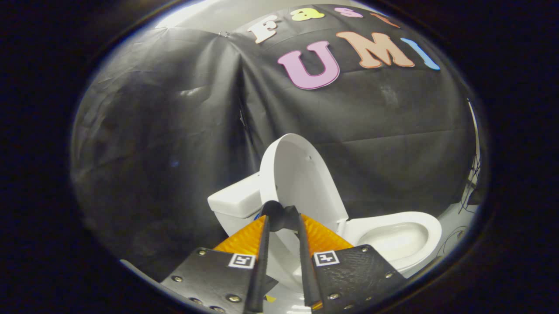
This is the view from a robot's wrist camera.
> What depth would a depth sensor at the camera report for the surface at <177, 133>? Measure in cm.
28.3
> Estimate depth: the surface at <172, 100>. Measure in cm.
26.1
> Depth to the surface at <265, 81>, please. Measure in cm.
40.2
